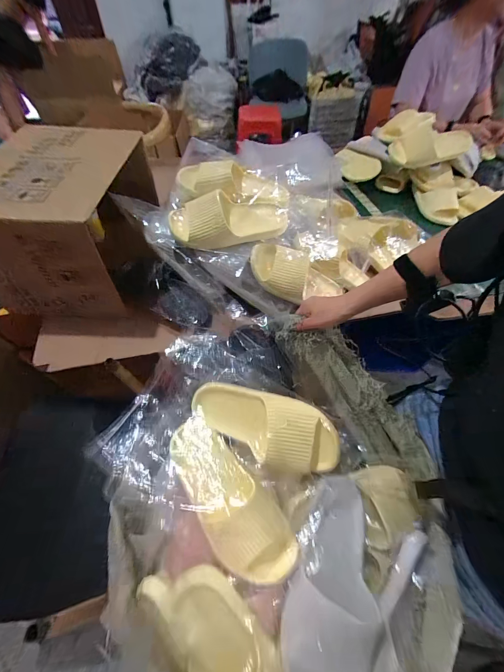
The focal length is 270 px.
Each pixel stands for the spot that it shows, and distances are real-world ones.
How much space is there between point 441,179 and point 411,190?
0.097 meters

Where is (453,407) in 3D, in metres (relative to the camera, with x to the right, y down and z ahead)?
(0.322, 0.114, 0.431)

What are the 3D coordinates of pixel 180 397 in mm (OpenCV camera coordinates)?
(-131, 112, 495)

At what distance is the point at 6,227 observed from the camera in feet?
1.501

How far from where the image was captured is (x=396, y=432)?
48.9cm

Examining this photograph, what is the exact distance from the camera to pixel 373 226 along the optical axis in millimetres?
797

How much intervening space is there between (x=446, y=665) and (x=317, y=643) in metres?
0.148

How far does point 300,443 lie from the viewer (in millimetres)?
425

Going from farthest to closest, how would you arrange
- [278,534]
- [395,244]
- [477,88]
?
[477,88], [395,244], [278,534]

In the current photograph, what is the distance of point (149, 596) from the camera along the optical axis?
0.410 meters

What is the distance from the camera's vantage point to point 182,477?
40.3 centimetres

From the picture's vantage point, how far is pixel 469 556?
377 mm

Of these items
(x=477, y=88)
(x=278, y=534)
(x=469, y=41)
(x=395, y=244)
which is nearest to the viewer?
(x=278, y=534)

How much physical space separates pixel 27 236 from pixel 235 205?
394 millimetres

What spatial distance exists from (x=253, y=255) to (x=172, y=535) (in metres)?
0.558

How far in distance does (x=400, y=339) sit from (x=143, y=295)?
597 millimetres

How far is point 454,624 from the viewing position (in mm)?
327

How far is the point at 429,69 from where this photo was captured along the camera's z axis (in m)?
1.329

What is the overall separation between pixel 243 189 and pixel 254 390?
43.7 centimetres

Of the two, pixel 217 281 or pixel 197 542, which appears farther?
pixel 217 281

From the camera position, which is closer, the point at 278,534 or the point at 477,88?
the point at 278,534

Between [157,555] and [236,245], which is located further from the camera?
[236,245]

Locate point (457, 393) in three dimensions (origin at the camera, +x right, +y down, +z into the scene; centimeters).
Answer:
(32.5, 9.1, 42.8)
